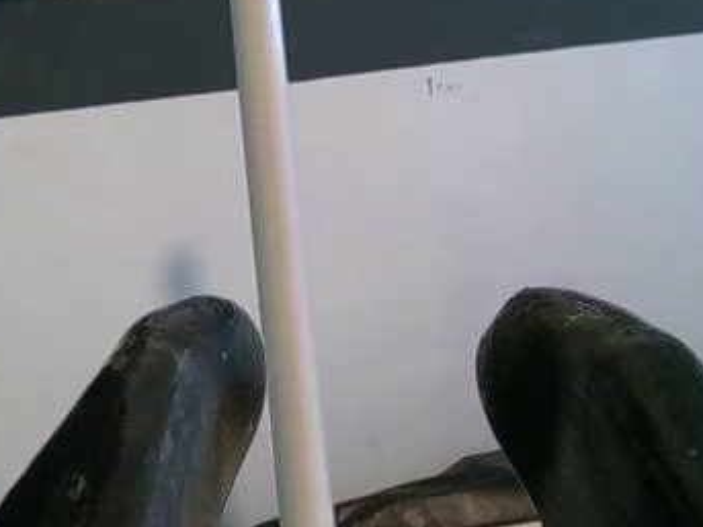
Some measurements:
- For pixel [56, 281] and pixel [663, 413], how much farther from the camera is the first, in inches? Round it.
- It's 22 inches farther away.
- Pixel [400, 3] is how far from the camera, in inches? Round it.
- Maybe 27 inches.
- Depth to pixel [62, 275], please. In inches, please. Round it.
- 24 inches from the camera.
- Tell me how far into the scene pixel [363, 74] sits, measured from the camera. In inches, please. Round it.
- Roughly 27 inches.
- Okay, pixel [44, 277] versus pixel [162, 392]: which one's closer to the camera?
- Pixel [162, 392].
